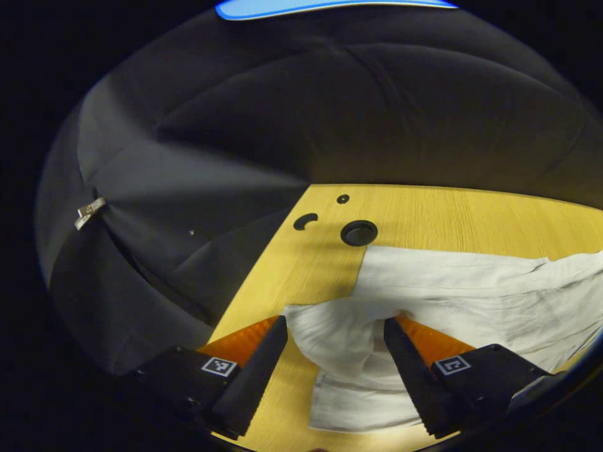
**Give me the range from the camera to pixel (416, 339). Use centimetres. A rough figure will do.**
~9 cm

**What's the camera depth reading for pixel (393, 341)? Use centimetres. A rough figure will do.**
~10 cm

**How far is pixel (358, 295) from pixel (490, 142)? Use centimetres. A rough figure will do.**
~28 cm

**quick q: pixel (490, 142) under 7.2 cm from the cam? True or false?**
false

